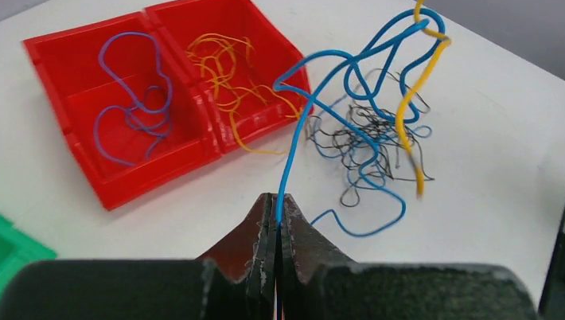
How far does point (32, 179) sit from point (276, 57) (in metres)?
0.28

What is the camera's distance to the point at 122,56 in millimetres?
391

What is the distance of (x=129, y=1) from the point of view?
1.628 feet

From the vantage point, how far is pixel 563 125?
48.5cm

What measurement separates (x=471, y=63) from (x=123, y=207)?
52.5 cm

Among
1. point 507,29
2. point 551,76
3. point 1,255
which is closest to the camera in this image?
point 1,255

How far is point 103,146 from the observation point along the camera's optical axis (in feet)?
1.20

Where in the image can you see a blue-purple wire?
(135, 100)

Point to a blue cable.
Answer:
(354,69)

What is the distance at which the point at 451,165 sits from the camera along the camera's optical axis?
0.42 meters

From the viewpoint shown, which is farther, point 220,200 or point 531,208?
point 531,208

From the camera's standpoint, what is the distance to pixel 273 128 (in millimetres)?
376

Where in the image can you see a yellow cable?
[418, 84]

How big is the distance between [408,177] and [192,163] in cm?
24.5

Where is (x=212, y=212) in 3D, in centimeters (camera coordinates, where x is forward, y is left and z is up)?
(34.7, 7.1, -5.2)

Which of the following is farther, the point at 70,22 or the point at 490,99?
the point at 490,99

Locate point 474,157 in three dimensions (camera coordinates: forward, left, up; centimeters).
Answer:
(43.3, -24.2, 0.3)

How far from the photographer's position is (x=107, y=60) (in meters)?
0.38

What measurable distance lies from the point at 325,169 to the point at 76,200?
0.26 meters

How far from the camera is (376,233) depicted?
14.19 inches
